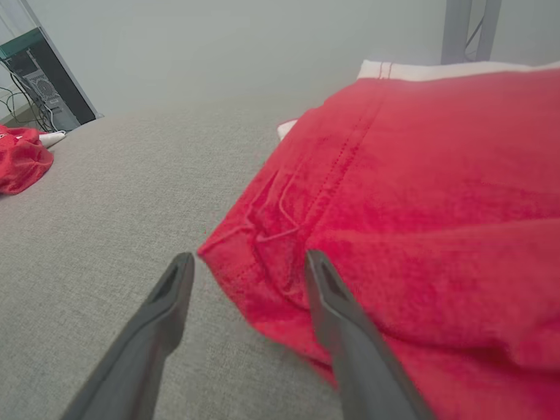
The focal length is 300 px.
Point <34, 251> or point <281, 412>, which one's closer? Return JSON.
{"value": "point <281, 412>"}
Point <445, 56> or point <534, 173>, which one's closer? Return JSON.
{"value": "point <534, 173>"}
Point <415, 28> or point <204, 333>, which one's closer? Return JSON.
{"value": "point <204, 333>"}
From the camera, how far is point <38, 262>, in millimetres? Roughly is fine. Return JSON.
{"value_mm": 205}
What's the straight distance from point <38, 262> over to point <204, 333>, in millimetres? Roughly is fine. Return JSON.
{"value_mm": 164}
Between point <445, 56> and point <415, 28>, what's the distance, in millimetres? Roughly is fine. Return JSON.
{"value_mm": 66}
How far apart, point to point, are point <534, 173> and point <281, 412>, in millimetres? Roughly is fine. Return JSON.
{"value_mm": 114}
